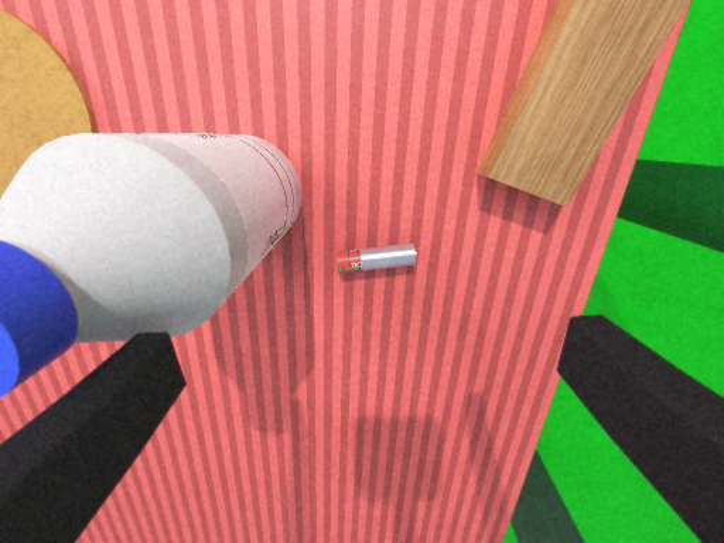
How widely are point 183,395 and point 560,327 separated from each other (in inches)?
11.77

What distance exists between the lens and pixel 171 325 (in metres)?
0.100

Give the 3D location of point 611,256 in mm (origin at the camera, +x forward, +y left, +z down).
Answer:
(984, -750, -45)

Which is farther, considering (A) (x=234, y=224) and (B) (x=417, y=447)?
(B) (x=417, y=447)

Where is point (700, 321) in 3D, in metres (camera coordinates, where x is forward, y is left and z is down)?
(1.060, -1.096, 0.162)

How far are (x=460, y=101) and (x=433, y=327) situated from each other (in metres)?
0.147

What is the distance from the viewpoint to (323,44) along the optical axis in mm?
174

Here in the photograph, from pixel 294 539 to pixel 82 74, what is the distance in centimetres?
42.9

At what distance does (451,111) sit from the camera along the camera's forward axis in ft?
0.605

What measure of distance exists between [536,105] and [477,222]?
7.0 cm

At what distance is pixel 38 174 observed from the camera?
0.080 metres

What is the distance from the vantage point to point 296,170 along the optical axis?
0.199 metres

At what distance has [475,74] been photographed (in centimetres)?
17.7

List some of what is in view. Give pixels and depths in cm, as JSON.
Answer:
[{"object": "battery", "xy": [376, 258], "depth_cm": 20.5}, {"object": "bottle", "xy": [132, 238], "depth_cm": 8.0}, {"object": "block", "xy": [576, 92], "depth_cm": 15.8}, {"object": "coaster", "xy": [36, 96], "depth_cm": 18.4}]

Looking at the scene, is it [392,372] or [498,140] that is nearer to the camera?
[498,140]

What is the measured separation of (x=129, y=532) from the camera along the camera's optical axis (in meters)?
0.345

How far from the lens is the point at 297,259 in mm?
221
